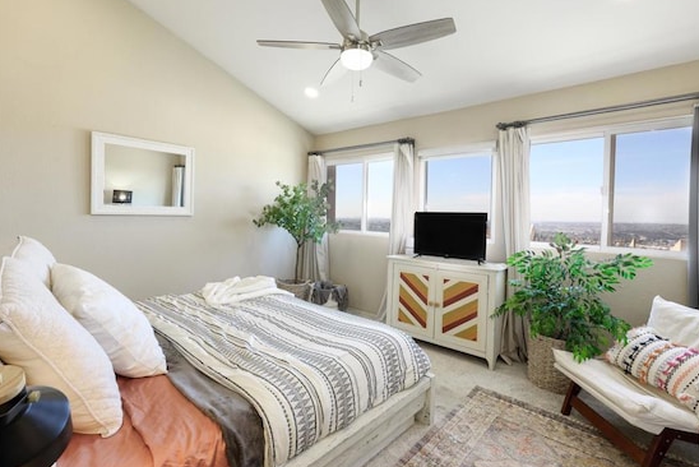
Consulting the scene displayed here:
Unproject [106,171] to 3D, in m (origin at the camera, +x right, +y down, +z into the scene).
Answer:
(-2.18, -0.56, 3.12)

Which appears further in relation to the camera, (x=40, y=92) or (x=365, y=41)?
(x=40, y=92)

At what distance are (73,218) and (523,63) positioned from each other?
13.1ft

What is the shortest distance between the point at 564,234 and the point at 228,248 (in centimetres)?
344

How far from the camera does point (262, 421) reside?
1.31 meters

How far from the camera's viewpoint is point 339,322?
2193mm

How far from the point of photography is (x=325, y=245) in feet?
15.5

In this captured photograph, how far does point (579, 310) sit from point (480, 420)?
1.04m

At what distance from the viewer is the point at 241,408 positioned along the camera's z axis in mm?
1304

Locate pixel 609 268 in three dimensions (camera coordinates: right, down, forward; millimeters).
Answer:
(1844, 245, 2394)

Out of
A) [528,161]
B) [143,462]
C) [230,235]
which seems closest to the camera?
[143,462]

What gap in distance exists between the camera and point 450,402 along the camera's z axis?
95.9 inches

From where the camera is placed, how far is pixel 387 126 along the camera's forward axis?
417 cm

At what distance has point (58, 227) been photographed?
9.55 ft

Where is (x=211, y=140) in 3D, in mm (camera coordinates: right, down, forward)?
(-1522, -1028, 3789)

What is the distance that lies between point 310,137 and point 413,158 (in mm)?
1757

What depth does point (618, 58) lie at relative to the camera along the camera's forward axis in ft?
8.08

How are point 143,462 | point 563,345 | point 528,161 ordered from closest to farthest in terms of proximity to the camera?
point 143,462 < point 563,345 < point 528,161

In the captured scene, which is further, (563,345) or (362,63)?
(563,345)

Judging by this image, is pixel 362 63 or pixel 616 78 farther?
pixel 616 78

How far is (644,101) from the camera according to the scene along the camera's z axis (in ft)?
8.28

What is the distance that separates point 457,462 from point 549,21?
9.29 feet

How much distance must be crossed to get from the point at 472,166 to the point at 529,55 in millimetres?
1208
